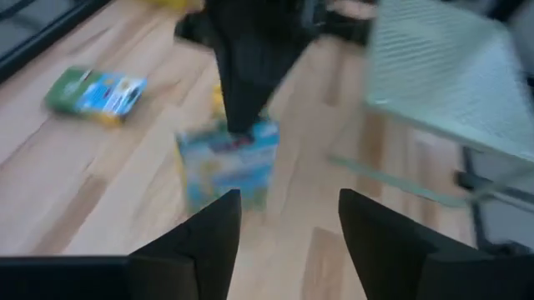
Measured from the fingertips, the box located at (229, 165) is 11 cm away.
